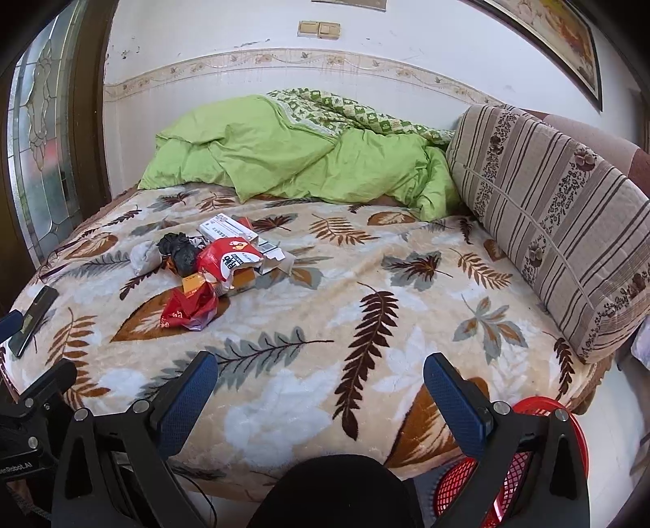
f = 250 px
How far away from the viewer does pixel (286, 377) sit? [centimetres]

Depth: 24.9 cm.

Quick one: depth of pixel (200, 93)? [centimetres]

76.0 cm or so.

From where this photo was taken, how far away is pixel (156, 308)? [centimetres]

Its depth is about 30.0 cm.

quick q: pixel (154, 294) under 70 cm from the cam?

Yes

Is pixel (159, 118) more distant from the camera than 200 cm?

No

